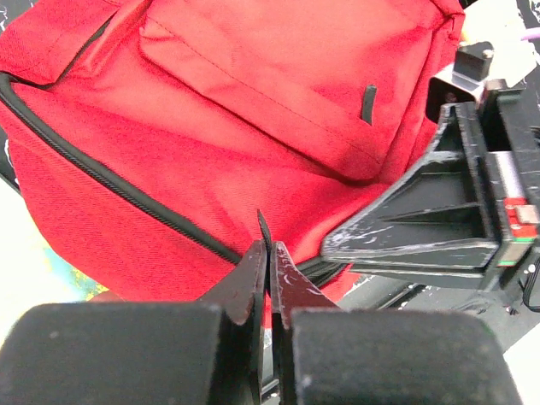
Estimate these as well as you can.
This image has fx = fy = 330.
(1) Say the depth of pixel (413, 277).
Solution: 18.0 centimetres.
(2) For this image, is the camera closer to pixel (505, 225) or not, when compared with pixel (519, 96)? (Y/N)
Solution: Y.
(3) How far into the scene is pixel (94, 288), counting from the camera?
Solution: 26.3 centimetres.
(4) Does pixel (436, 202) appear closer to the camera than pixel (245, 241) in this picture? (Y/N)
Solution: Y.
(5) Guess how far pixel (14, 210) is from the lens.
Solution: 24.8 centimetres.
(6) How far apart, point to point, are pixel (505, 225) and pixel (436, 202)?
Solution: 3.4 centimetres.
